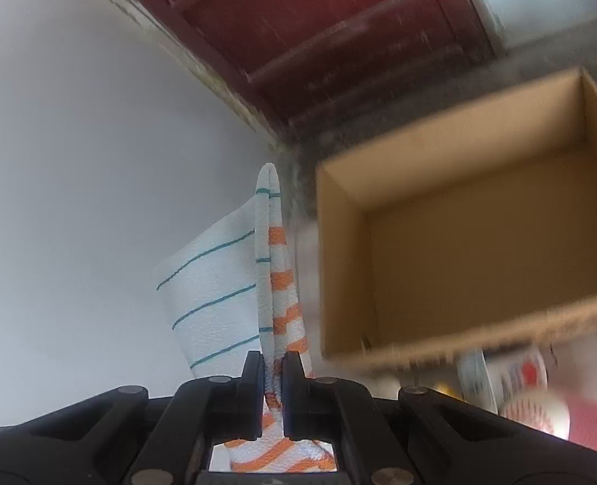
<question>From the camera's point of view, is the point at [14, 310] more than 20 in away? (yes/no)</question>
<answer>yes</answer>
<question>The point at [483, 172] further away than the point at [484, 420]? (yes/no)</question>
<answer>yes</answer>
<question>How far is the point at [50, 358] from where the picture was taken? (in inches) Answer in a sentence.</question>
<answer>Measured from the camera, the point at [50, 358] is 24.7 in away.</answer>
<question>Does the gap between the lens and the point at [501, 7] exceed 20 in? (yes/no)</question>
<answer>yes</answer>
<question>For the point at [1, 214] and the point at [169, 104], whose distance to the camera is larger? Answer in a sentence.</question>
<answer>Ranking the point at [1, 214] and the point at [169, 104] by depth, the farther comes out as the point at [169, 104].</answer>
<question>How far is the point at [483, 172] from the point at [14, 310]? (in inches) Answer in a sentence.</question>
<answer>The Euclidean distance from the point at [483, 172] to the point at [14, 310] measures 29.9 in.</answer>
